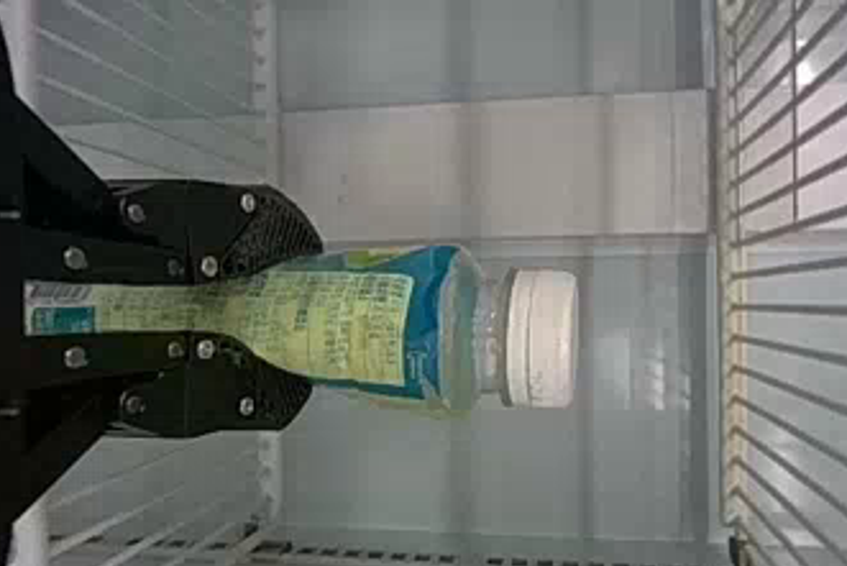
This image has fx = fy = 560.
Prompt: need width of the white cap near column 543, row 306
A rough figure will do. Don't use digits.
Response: Two centimetres

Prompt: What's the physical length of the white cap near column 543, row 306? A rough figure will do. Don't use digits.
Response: Four centimetres

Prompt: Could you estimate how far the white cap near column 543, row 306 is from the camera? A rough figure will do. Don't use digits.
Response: Fifteen centimetres

